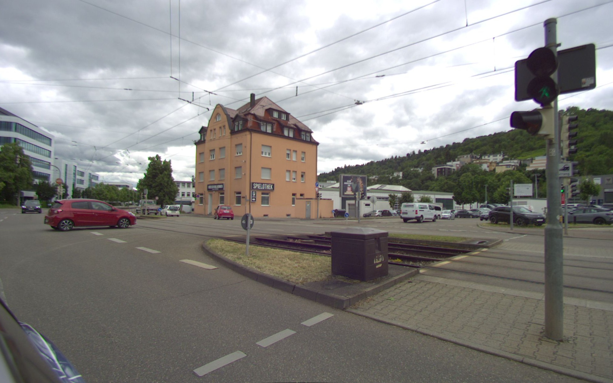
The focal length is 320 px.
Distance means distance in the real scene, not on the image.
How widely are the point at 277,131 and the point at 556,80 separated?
45841 millimetres

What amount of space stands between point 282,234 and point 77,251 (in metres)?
9.09

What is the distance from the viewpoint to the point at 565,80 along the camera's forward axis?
3093 mm

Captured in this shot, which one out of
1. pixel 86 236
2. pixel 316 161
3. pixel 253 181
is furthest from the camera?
pixel 316 161

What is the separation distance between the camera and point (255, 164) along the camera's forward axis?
44.4 metres

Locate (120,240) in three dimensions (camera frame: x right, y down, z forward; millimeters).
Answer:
(-6844, 1837, 12002)

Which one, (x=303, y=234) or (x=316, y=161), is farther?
(x=316, y=161)

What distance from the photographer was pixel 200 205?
174ft

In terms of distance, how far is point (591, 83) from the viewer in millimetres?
3416

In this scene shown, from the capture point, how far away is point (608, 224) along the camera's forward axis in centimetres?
2590

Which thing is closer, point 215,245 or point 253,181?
point 215,245

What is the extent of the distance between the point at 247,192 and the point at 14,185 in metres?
63.3

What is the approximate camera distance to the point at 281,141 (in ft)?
157

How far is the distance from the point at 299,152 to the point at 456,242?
39563 mm

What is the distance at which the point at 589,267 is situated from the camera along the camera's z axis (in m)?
7.54

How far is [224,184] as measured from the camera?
1837 inches

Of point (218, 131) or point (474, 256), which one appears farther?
point (218, 131)

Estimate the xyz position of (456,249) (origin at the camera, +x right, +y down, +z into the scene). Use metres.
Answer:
(5.24, 1.96, 10.79)

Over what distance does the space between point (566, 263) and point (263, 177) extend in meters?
39.6

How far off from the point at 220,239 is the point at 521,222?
76.1 feet

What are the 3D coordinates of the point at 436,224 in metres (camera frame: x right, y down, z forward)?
(12.79, 3.11, 30.26)

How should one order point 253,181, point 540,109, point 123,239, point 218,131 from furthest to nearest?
point 218,131, point 253,181, point 123,239, point 540,109

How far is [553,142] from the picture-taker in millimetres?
3368
